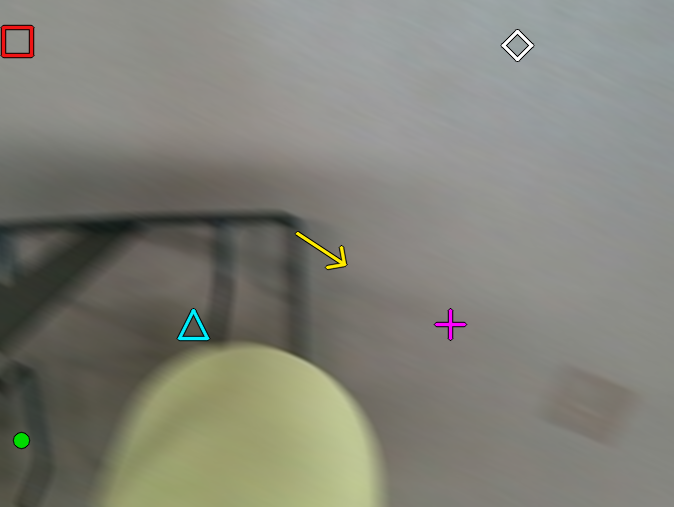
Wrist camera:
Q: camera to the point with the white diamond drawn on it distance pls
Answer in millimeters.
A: approx. 276 mm
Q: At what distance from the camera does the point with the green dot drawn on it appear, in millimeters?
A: approx. 295 mm
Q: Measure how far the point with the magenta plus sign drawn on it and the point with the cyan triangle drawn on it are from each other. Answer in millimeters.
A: approx. 95 mm
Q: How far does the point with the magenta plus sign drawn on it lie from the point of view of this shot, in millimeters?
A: approx. 294 mm
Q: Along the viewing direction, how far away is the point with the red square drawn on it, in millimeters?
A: approx. 268 mm
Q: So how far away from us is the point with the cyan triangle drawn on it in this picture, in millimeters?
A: approx. 289 mm
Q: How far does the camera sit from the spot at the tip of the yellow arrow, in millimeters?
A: approx. 288 mm
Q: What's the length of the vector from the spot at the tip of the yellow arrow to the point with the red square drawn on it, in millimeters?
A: approx. 138 mm
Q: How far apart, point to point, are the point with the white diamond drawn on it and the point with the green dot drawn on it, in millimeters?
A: approx. 233 mm
